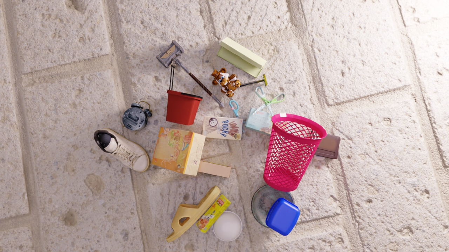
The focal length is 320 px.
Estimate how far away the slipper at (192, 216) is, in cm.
115.6
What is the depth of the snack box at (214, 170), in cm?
117.4
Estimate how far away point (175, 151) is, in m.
1.11
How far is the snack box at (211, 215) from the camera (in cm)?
117.7
